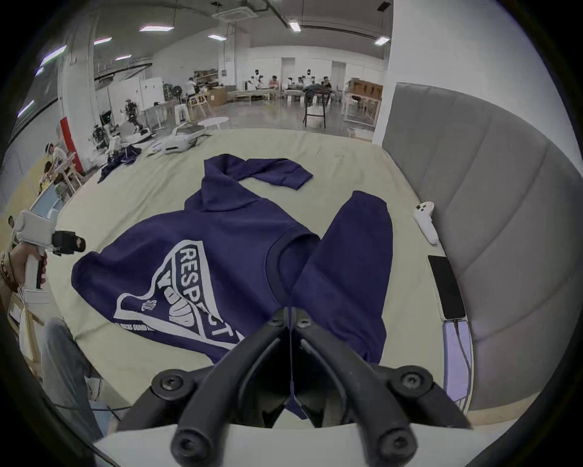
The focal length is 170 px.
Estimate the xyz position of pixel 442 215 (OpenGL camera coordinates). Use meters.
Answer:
(0.393, 0.048, -0.335)

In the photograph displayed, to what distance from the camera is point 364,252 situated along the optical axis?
296mm

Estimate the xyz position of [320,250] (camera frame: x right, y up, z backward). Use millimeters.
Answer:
(47, -26, -279)

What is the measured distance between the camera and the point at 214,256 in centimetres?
25.9

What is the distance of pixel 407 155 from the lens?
1.708 ft

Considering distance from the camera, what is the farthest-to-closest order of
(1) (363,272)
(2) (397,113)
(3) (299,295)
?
1. (2) (397,113)
2. (1) (363,272)
3. (3) (299,295)

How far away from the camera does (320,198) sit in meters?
0.41

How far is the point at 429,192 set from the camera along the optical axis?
395 millimetres

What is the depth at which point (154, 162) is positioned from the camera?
0.57 meters

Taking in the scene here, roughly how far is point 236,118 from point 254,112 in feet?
2.56

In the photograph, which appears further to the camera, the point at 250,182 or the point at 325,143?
the point at 325,143

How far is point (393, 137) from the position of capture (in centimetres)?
62.7

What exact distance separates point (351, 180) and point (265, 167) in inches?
10.18

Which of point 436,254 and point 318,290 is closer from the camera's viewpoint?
point 318,290

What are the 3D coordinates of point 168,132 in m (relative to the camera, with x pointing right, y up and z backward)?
(-2.761, 2.276, -2.776)

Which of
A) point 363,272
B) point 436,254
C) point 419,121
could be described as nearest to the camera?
point 363,272

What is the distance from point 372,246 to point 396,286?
8.8 centimetres

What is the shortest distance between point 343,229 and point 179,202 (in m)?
0.41

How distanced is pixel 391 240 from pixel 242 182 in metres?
0.40

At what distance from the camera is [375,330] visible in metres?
0.20

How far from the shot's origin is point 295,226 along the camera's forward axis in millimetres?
303

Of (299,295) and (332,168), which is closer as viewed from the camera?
(299,295)

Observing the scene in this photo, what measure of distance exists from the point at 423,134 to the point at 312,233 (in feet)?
1.72
